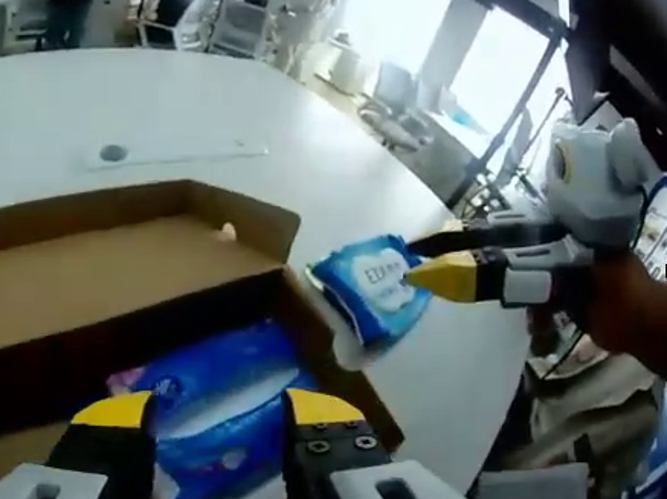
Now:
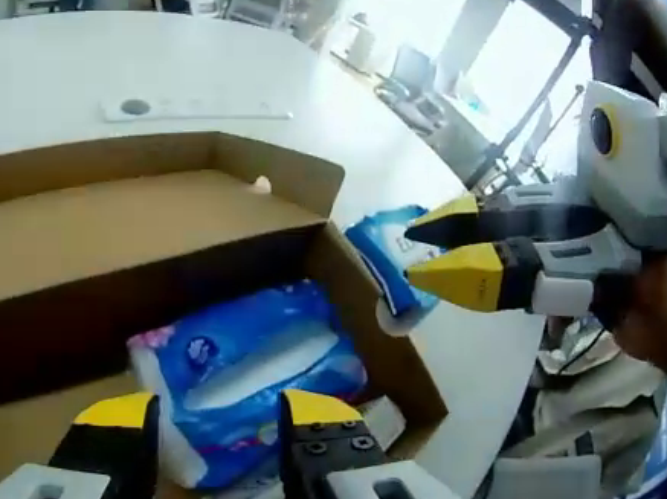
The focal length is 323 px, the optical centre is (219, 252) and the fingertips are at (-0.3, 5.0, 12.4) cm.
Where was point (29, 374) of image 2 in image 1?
[21, 409]
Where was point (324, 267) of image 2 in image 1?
[283, 311]
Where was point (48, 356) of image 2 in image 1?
[36, 393]
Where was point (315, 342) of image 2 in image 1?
[273, 379]
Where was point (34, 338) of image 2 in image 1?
[25, 378]
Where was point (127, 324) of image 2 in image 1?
[103, 367]
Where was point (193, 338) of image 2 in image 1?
[162, 377]
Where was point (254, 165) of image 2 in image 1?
[221, 211]
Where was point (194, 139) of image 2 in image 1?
[167, 188]
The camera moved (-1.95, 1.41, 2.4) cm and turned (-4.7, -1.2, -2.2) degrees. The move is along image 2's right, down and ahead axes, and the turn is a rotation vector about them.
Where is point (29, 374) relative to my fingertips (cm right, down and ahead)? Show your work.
In image 1: (21, 409)
Lens distortion: too large to triangulate
Estimated depth ≈ 16.5 cm
Right of the camera ≈ -11.8 cm
Down from the camera ≈ 7.6 cm
From the fingertips = (right, down, depth) − fingertips = (-11.8, 7.6, 16.5) − (-0.3, 5.0, 12.4) = (-11.5, 2.6, 4.1) cm
Is that point where the fingertips would close? no
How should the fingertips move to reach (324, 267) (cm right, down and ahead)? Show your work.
In image 1: (283, 311)
Lens distortion: too large to triangulate
Estimated depth ≈ 21.1 cm
Right of the camera ≈ 7.1 cm
Down from the camera ≈ 1.1 cm
From the fingertips = (right, down, depth) − fingertips = (7.1, 1.1, 21.1) − (-0.3, 5.0, 12.4) = (7.4, -3.9, 8.7) cm
Is that point where the fingertips would close? no
